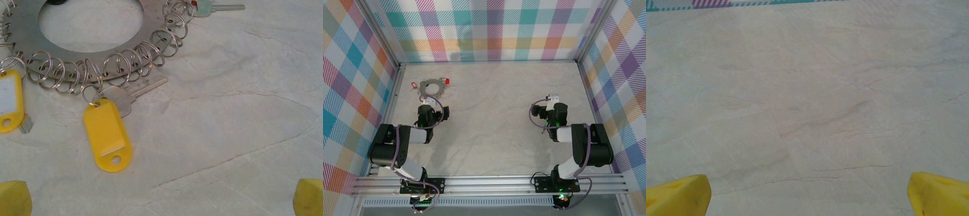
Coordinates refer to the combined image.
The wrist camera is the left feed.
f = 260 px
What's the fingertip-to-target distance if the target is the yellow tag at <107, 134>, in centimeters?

6.7 cm

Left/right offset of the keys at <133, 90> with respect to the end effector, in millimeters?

left: 18 mm

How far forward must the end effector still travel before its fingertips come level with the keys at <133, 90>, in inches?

3.8 in

